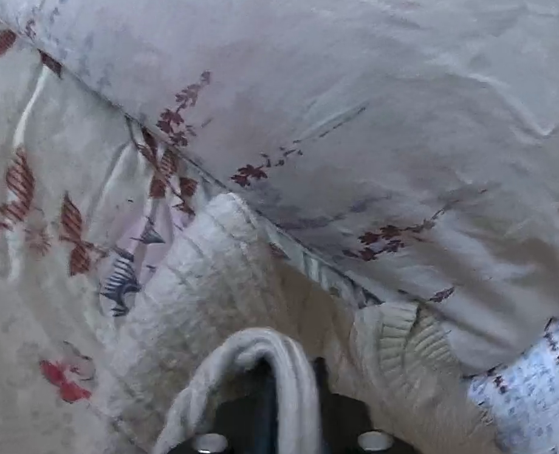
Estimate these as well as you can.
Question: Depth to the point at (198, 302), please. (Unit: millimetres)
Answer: roughly 107 mm

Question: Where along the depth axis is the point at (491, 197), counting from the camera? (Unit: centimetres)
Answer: roughly 13.5 cm

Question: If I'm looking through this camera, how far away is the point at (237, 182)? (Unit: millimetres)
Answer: roughly 157 mm

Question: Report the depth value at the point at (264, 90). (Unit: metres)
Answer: roughly 0.119 m

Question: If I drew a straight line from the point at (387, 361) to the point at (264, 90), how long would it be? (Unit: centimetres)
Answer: roughly 16.2 cm

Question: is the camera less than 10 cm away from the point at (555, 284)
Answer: no

